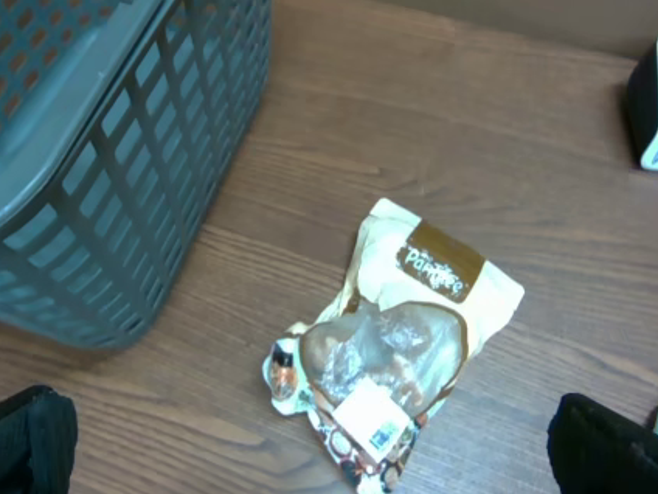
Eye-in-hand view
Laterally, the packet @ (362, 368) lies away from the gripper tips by 0.042 meters right.
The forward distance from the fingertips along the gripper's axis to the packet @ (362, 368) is 0.232 meters.
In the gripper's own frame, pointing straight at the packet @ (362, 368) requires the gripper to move down.
